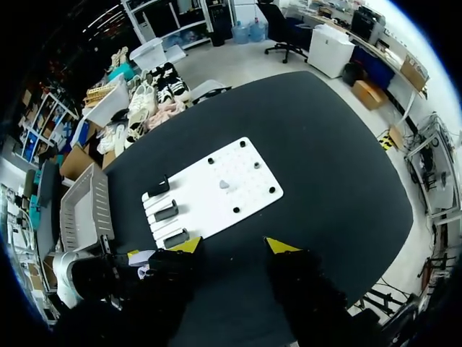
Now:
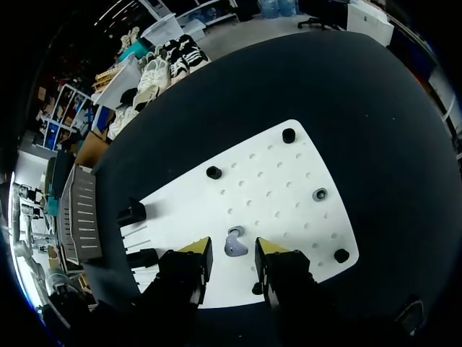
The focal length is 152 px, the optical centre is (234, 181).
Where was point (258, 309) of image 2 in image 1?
[239, 229]
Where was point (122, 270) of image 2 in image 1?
[141, 238]
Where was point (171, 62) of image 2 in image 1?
[158, 89]
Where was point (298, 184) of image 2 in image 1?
[247, 163]
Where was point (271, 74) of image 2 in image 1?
[236, 113]
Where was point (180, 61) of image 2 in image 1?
[166, 89]
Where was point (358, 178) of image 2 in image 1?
[277, 159]
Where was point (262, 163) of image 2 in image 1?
[231, 155]
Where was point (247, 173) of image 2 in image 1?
[225, 160]
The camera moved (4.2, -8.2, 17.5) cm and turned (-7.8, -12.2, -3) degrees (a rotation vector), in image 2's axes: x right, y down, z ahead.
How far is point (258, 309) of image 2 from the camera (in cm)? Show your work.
In image 1: (239, 229)
Lens distortion: too large to triangulate
Estimated depth ≈ 12.1 cm
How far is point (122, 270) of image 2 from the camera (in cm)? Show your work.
In image 1: (141, 238)
Lens distortion: too large to triangulate
Estimated depth ≈ 19.7 cm
